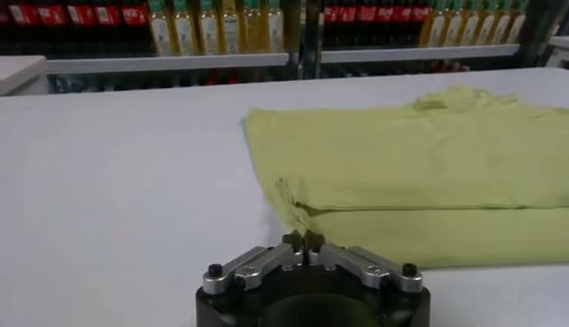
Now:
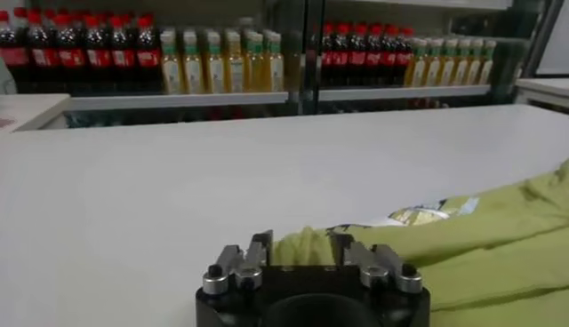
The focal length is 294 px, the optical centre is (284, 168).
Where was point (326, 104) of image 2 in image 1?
[331, 66]
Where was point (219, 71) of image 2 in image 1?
[212, 30]
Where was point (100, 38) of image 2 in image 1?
out of view
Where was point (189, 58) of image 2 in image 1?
[179, 15]
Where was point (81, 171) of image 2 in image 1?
[26, 145]
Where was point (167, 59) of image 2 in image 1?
[155, 16]
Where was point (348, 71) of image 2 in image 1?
[356, 29]
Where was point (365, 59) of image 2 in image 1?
[376, 14]
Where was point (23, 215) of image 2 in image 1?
out of view
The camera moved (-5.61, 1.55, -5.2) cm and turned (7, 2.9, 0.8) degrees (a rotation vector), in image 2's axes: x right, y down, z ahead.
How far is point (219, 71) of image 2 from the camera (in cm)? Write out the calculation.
Match in image 1: (212, 30)
Lens distortion: small
With the camera's turn undone = (212, 30) rotated by (-7, -2.9, -0.8) degrees = (198, 71)
Parallax in x = 198 - 219 = -21 px
Pixels from centre = 198 - 284 = -86 px
Depth = (focal length * move right - pixels from centre * move ahead) / parallax = (294 * (-5.61) - (-86) * (-5.2)) / (-21) = (-1649.34 - 447.2) / (-21) = -2096.54 / (-21) = 99.8 cm
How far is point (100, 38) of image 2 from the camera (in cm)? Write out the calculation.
Match in image 1: out of view, so can't triangulate
Depth by eye ~ 88.6 cm
